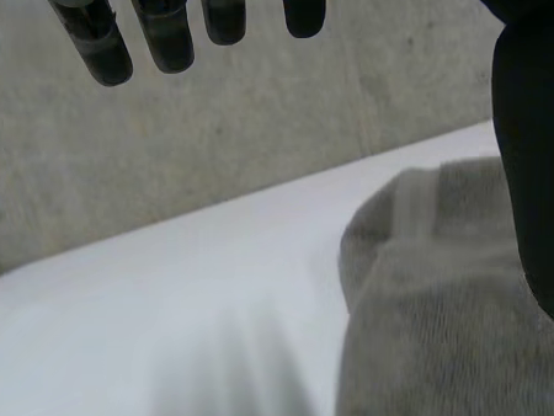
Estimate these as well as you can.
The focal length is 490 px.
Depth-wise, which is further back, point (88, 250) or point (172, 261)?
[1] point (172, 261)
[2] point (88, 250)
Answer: 2
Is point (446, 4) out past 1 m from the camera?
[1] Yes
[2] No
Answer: 2
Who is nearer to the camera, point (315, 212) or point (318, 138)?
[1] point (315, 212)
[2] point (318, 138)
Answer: 1
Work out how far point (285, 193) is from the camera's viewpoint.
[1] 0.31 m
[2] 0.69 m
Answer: 2
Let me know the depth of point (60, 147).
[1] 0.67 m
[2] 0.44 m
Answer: 1
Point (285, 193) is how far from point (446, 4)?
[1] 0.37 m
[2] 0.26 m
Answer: 1
